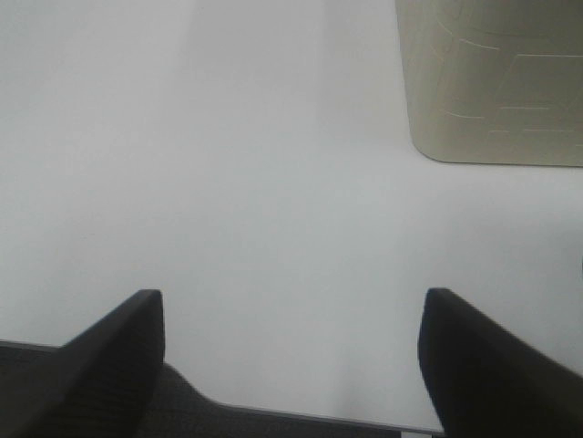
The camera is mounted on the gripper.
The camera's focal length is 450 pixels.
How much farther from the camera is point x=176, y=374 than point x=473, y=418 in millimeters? 218 mm.
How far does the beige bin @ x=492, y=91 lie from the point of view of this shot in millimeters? 333 mm.
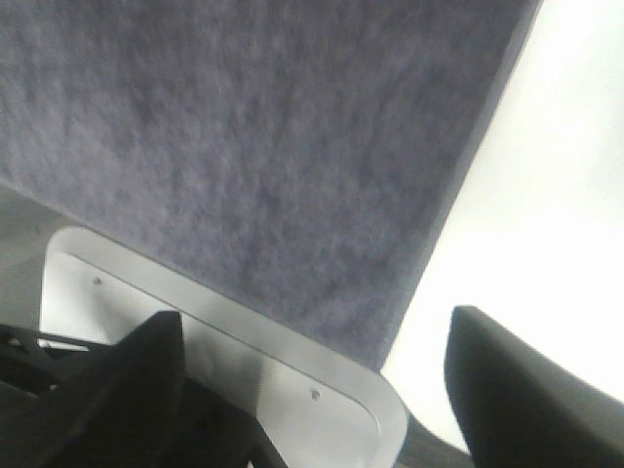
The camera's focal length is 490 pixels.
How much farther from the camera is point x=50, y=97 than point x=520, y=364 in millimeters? 198 mm.
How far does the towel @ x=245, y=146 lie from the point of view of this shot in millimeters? 262 mm.
